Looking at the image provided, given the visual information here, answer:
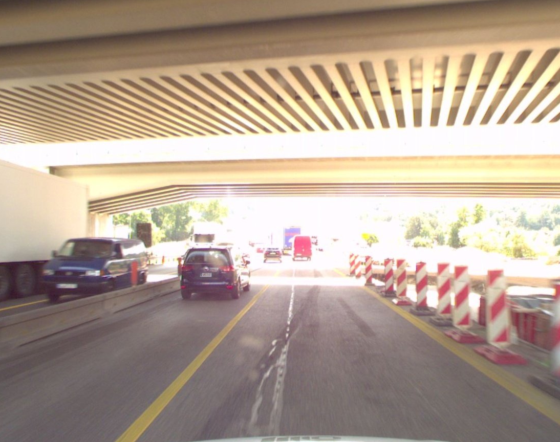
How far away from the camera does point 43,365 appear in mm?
6618

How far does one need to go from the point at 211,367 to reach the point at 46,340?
3698mm

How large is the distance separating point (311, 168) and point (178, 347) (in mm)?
24172

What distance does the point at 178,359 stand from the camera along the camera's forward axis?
6.97 meters

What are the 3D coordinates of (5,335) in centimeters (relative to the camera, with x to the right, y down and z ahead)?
(-422, 175, 768)

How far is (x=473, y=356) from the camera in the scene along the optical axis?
6822 mm

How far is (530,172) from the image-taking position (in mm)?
27601

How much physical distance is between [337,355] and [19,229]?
39.3ft

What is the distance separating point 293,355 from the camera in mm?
7109

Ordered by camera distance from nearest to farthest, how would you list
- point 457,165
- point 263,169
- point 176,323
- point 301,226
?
point 176,323, point 457,165, point 263,169, point 301,226

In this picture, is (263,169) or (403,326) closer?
(403,326)

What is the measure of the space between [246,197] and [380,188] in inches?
502

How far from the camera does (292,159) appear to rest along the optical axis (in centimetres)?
3008

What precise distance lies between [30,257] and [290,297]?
8.20m

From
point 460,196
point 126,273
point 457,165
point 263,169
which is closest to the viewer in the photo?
point 126,273

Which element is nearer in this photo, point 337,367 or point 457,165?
point 337,367

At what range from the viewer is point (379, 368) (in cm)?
626

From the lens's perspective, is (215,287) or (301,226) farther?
(301,226)

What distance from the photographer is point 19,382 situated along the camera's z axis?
5750 millimetres

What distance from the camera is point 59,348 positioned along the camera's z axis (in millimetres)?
7937

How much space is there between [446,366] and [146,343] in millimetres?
4680

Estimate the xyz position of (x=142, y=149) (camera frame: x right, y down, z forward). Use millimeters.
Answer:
(-9144, -4670, 33892)

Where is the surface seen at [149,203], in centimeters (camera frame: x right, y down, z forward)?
(-1101, -137, 4262)
